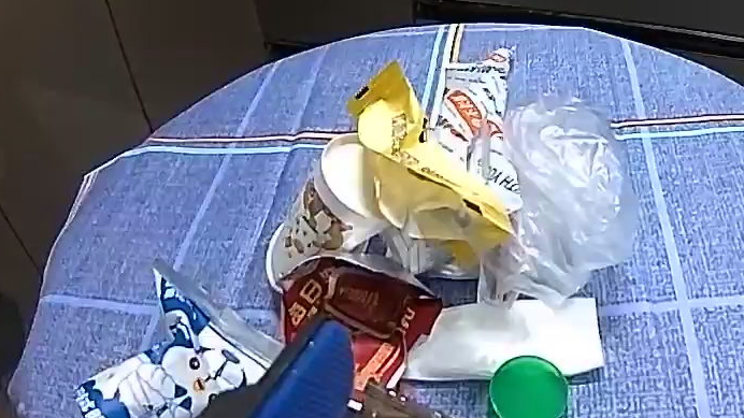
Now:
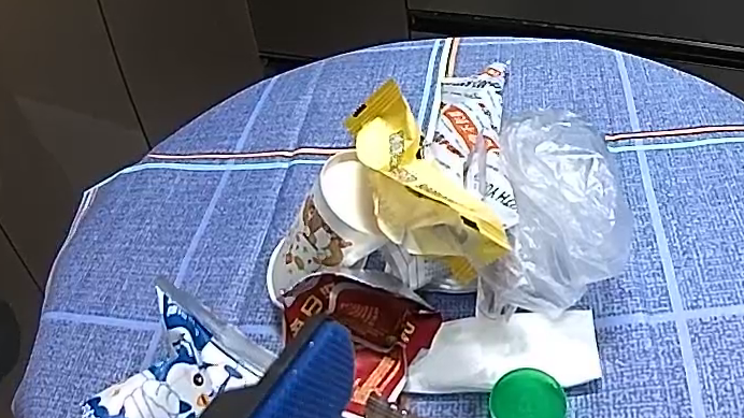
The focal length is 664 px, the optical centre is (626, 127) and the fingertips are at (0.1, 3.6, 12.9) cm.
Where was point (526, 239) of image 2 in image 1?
[529, 224]
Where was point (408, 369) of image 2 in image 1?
[407, 355]
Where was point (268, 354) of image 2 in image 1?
[266, 339]
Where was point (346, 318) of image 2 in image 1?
[345, 304]
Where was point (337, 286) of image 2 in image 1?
[336, 270]
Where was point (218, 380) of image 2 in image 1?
[215, 365]
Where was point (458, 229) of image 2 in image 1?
[461, 212]
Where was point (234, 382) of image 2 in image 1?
[231, 367]
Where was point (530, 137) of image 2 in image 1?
[534, 121]
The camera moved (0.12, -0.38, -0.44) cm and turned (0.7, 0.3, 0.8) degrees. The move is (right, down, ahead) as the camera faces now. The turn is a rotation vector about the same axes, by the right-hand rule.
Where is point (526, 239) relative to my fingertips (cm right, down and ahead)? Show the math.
Same point in image 1: (529, 224)
Lens distortion: small
Without the rotation = (529, 224) rotated by (-0.7, -0.3, -0.8) degrees = (527, 234)
Parallax in y = 234 − 239 = -5 px, too small to triangulate
Depth by eye ≈ 31.3 cm
Right of the camera = (x − centre x) × depth ÷ focal length = (526 − 626) × 31.3 ÷ 664 = -4.7 cm
Down from the camera = (y − centre y) × depth ÷ focal length = (239 − 127) × 31.3 ÷ 664 = 5.3 cm
From the fingertips = (right, down, depth) − fingertips = (-4.7, 5.3, 31.3) − (0.1, 3.6, 12.9) = (-4.8, 1.7, 18.4) cm
If I closed now, would that point be between the fingertips? no
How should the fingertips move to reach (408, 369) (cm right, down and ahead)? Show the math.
Same point in image 1: (407, 355)
Lens distortion: too large to triangulate
Depth by eye ≈ 30.1 cm
Right of the camera ≈ -10.9 cm
Down from the camera ≈ 12.0 cm
From the fingertips = (right, down, depth) − fingertips = (-10.9, 12.0, 30.1) − (0.1, 3.6, 12.9) = (-11.0, 8.4, 17.2) cm
If I closed now, would that point be between the fingertips? no
